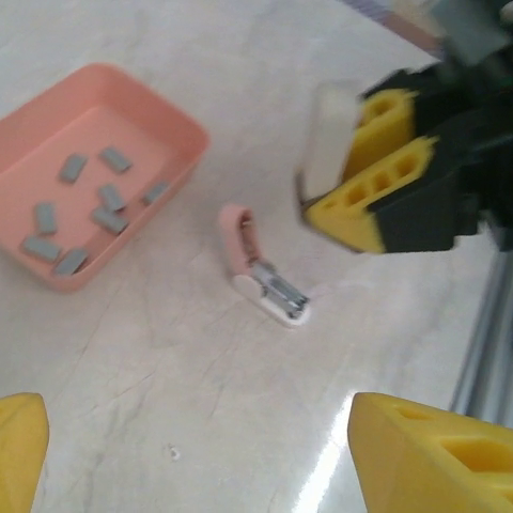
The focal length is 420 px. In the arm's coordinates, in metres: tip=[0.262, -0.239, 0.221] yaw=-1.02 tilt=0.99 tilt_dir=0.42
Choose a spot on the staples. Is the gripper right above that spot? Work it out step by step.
Staples: at (110, 197)
Where the gripper would land: (135, 469)
Error right in the picture ~ -0.033 m
Error up in the picture ~ 0.200 m
Picture right, in the arm's axes = (cos(yaw), sin(yaw)) = (cos(-1.02), sin(-1.02)) = (0.523, -0.852)
Picture up, in the arm's axes = (-sin(yaw), cos(yaw)) = (0.852, 0.523)
Move = error right * picture right + error up * picture up = -0.033 * (0.523, -0.852) + 0.200 * (0.852, 0.523) = (0.153, 0.133) m
Goal = tip + move = (0.262, -0.239) + (0.153, 0.133) = (0.415, -0.106) m
Distance to move = sqrt(0.153**2 + 0.133**2) = 0.203 m
Lined up (within 0.02 m)? 0.203 >= 0.02, so no
